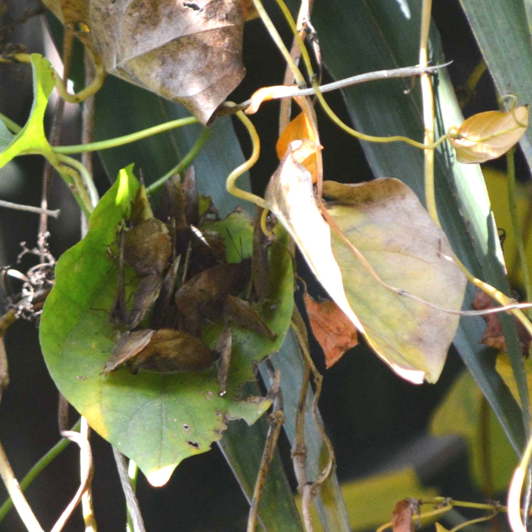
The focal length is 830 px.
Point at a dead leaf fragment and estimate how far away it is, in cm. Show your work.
Pixel: (401, 268)
Opposite edges: (363, 184), (434, 380)
Apparent span = √((434 − 363)² + (380 − 184)²) = 208 px
Real span ≈ 6.6 cm
Distance = focal length × real span ÷ apparent span = 830 × 6.6 ÷ 208 = 26.3 cm
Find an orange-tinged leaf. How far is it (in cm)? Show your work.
Pixel: (330, 328)
Opposite edges: (306, 292), (343, 353)
Apparent span = √((343 − 306)² + (353 − 292)²) = 71 px
Real span ≈ 2.7 cm
Distance = focal length × real span ÷ apparent span = 830 × 2.7 ÷ 71 = 31.6 cm
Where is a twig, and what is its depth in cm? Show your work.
Pixel: (342, 83)
Opposite edges: (219, 110), (451, 61)
Apparent span = √((451 − 219)² + (110 − 61)²) = 237 px
Real span ≈ 7.5 cm
Distance = focal length × real span ÷ apparent span = 830 × 7.5 ÷ 237 = 26.3 cm
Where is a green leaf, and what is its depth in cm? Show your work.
Pixel: (150, 395)
Opposite edges: (83, 241), (207, 448)
Apparent span = √((207 − 83)² + (448 − 241)²) = 241 px
Real span ≈ 8.4 cm
Distance = focal length × real span ÷ apparent span = 830 × 8.4 ÷ 241 = 28.9 cm
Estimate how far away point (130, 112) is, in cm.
37.2
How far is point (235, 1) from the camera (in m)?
0.288
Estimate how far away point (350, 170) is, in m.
0.421
